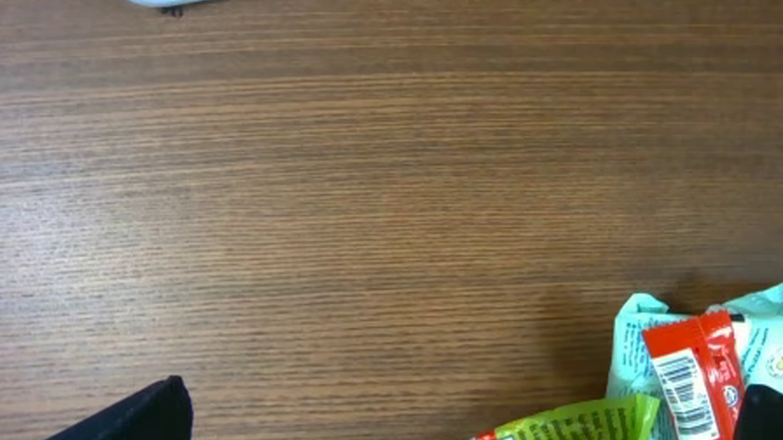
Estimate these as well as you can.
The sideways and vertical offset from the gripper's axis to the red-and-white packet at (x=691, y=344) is 8.3 centimeters to the right and 6.3 centimeters down.
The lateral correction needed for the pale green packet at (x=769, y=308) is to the right.
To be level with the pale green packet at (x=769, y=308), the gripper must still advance 11.3 centimeters.
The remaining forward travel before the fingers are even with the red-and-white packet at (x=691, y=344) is 9.6 centimeters.
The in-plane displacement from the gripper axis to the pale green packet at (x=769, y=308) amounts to 12.0 centimeters to the right and 5.9 centimeters down.
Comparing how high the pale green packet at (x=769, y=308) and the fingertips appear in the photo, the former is higher.
